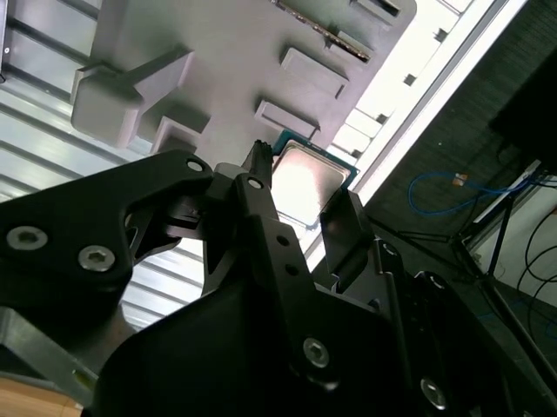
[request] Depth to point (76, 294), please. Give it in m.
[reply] I'd estimate 0.061 m.
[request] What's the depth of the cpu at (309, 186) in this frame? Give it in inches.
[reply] It's roughly 6.1 in from the lens.
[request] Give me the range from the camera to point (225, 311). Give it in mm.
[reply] 73 mm, roughly.
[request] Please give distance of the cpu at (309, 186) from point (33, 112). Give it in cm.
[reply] ~30.5 cm
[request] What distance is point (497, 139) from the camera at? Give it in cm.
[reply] Roughly 119.9 cm from the viewpoint.
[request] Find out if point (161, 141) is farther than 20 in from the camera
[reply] No.
